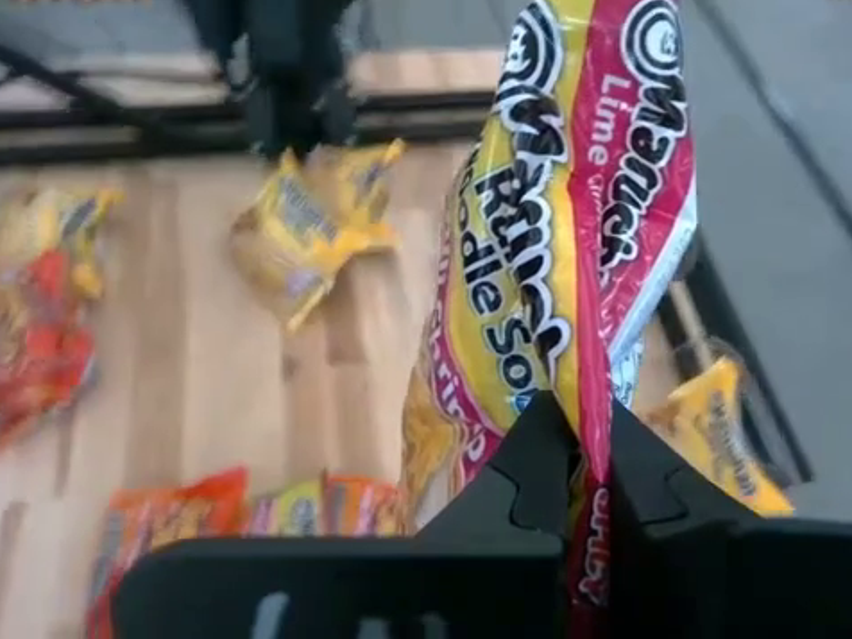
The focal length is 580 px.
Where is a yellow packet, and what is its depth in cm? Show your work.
Location: (697, 421)
Endpoints: (683, 385), (788, 499)
Size in the image = √((788 - 683)² + (499 - 385)²) = 155 px
Physical size ≈ 12.8 cm
Distance = focal length · physical size / size in the image = 580 · 12.8 / 155 = 47.9 cm
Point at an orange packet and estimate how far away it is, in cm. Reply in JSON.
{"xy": [156, 516], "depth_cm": 43.9}
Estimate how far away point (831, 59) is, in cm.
229.5
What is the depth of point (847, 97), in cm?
219.1
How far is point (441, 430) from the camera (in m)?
0.126
